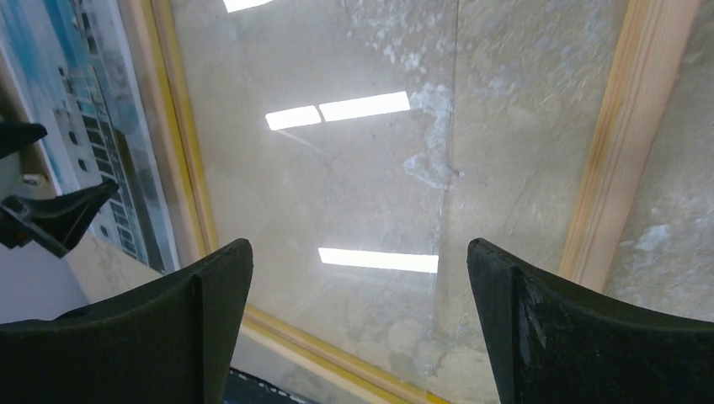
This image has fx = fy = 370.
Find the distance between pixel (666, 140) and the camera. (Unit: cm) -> 15.1 cm
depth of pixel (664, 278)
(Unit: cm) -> 17.0 cm
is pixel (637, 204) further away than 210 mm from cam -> no
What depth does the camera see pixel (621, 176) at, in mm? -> 164 mm
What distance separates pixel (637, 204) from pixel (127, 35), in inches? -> 15.4 in
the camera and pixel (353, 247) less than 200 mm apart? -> no
